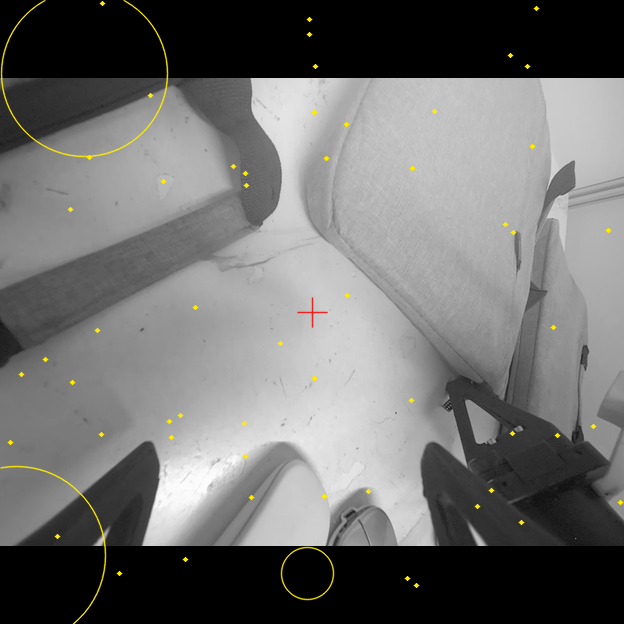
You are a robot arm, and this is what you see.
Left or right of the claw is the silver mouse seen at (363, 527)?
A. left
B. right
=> B. right
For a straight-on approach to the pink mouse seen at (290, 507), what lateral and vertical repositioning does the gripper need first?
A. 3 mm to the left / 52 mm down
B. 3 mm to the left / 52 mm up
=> A. 3 mm to the left / 52 mm down
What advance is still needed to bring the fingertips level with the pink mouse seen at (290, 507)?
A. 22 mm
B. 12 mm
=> B. 12 mm
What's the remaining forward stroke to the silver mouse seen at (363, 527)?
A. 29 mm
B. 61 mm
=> A. 29 mm
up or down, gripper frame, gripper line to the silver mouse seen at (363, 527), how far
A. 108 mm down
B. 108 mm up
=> A. 108 mm down
